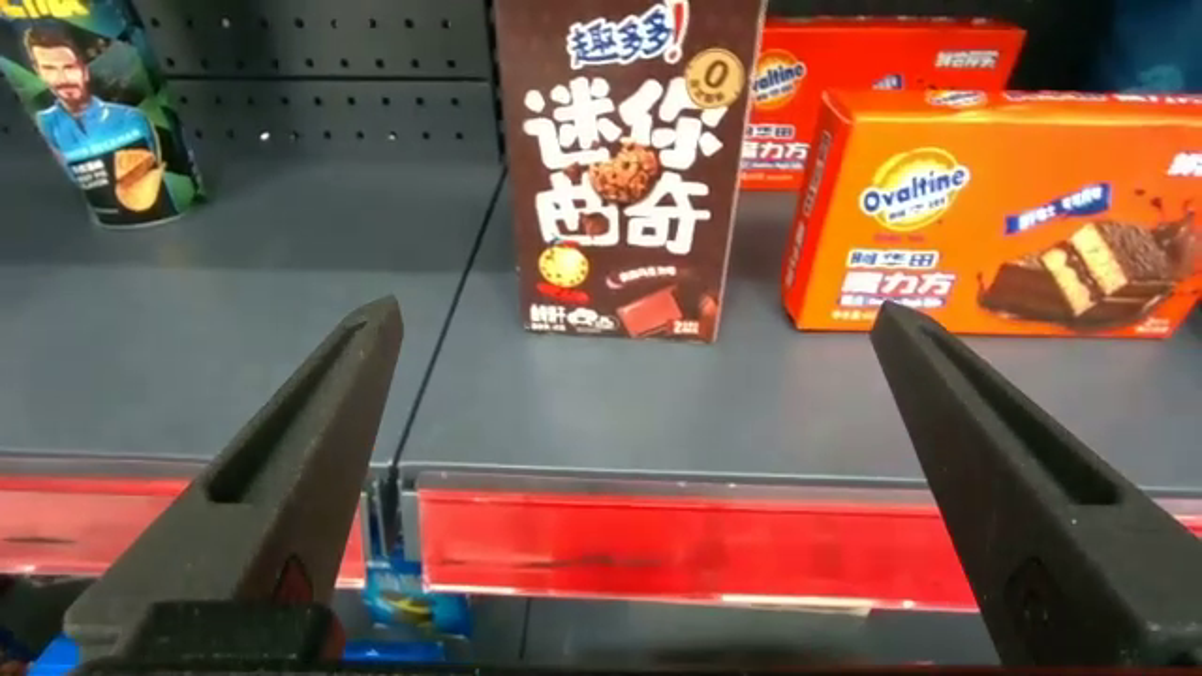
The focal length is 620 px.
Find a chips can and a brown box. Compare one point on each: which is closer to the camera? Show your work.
Chips can: pixel (77, 62), depth ~ 30.3 cm
Brown box: pixel (624, 68), depth ~ 21.0 cm
Compare the depths: 21.0 < 30.3
Answer: brown box
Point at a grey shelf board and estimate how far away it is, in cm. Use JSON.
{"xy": [545, 404], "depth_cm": 24.4}
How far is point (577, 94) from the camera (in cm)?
21.5
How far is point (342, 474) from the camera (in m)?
0.096
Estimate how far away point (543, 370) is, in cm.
25.8
